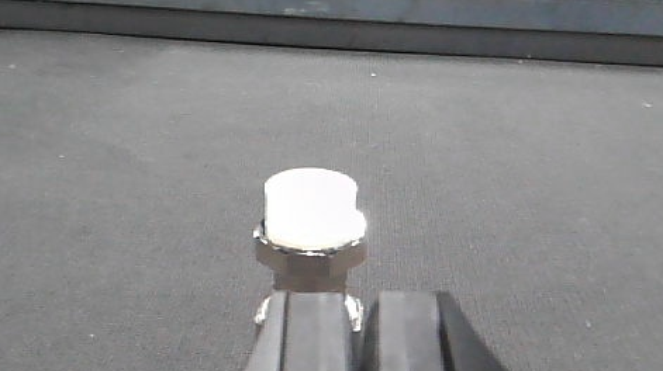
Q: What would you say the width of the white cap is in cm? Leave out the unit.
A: 3.7
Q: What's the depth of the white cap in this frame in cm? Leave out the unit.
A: 27.9
